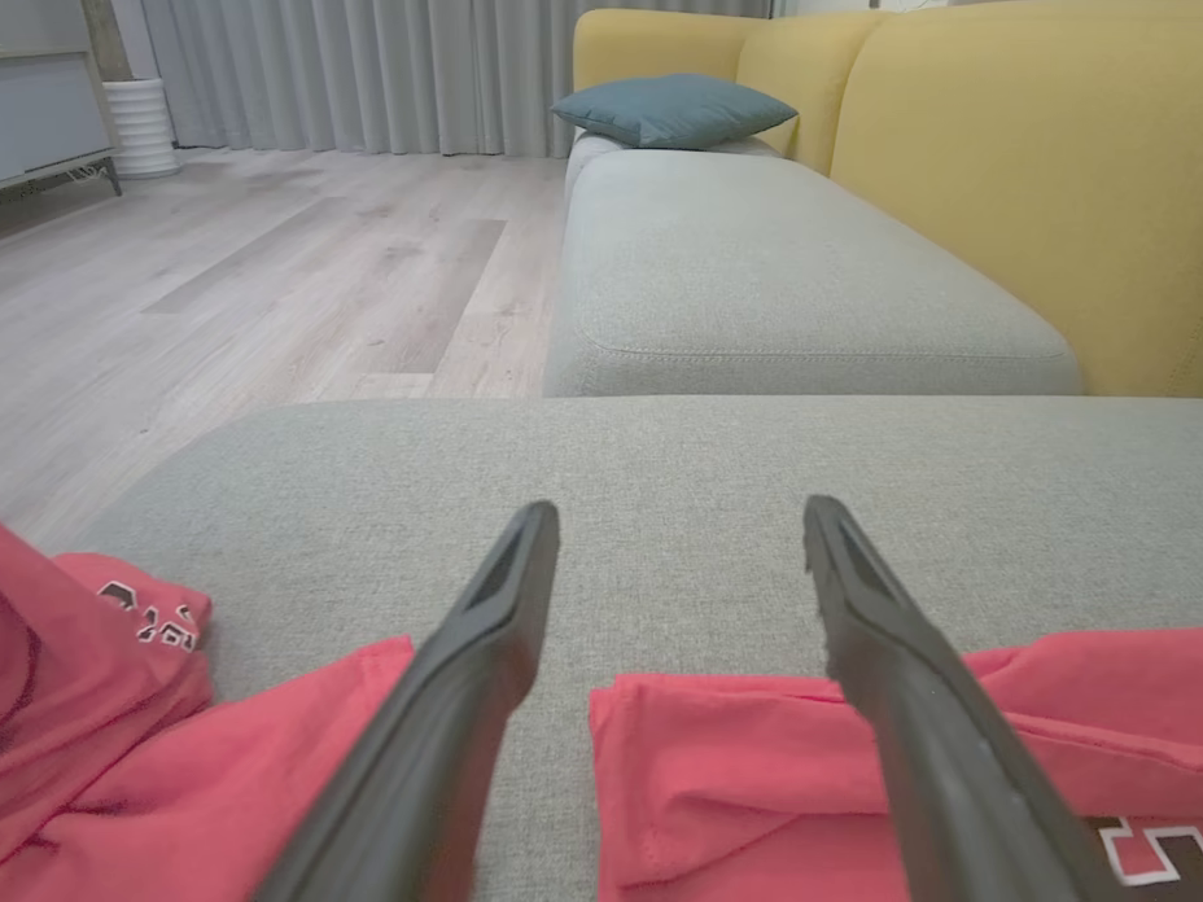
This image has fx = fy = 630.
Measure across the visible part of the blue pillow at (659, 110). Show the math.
Real size ≈ 66.2 cm
Edge pixels: (551, 107), (797, 115)
Apparent size = √((797 − 551)² + (115 − 107)²) = 246 px
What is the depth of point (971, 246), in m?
0.926
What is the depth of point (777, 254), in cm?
74.8
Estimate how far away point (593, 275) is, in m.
0.725
